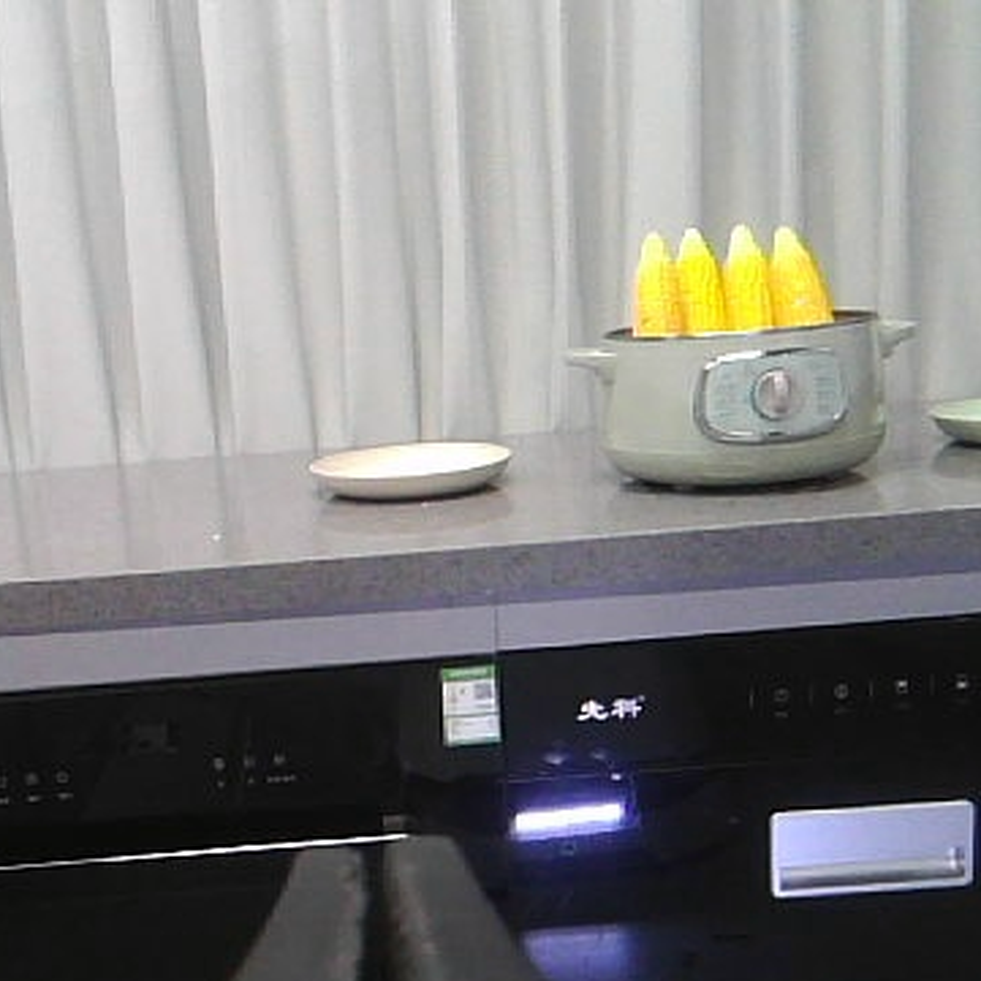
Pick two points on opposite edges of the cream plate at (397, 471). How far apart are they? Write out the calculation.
Real size ~ 18.3 cm
Edge pixels: (320, 479), (506, 462)
Apparent size = sqrt((506 - 320)**2 + (479 - 462)**2) = 187 px
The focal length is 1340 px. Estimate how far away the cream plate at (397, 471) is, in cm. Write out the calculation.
Distance = focal length * real size / apparent size = 1340 * 18.3 / 187 = 131.1 cm
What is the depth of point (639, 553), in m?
1.008
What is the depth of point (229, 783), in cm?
107.4
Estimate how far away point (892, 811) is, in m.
1.068
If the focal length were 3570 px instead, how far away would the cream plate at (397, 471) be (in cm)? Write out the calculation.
Distance = focal length * real size / apparent size = 3570 * 18.3 / 187 = 349.4 cm
